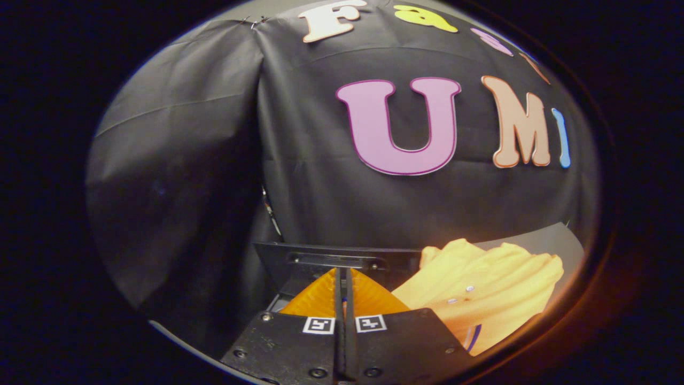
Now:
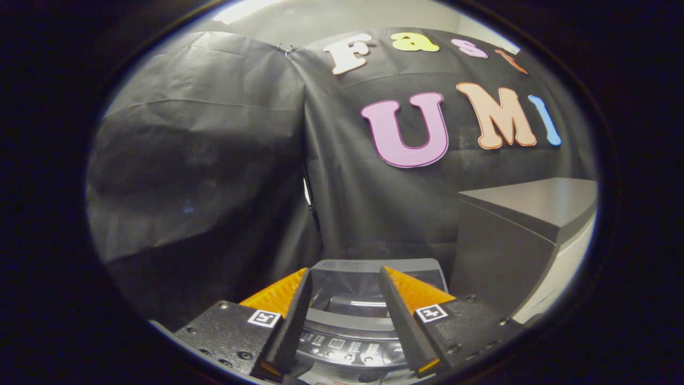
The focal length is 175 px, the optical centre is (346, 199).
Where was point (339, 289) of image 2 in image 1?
hidden
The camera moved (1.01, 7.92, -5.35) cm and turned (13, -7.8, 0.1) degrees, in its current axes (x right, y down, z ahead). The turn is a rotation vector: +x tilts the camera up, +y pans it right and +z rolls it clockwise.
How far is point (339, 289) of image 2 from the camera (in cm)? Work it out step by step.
Same point in image 1: hidden, so can't triangulate
Depth: about 42.0 cm
